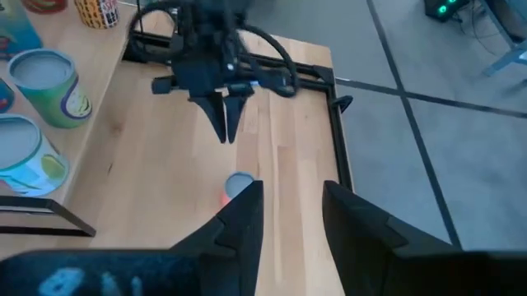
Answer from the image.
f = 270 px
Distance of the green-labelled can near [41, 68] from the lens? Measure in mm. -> 313 mm from the camera.
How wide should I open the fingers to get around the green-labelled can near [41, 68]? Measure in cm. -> Close to 6.7 cm.
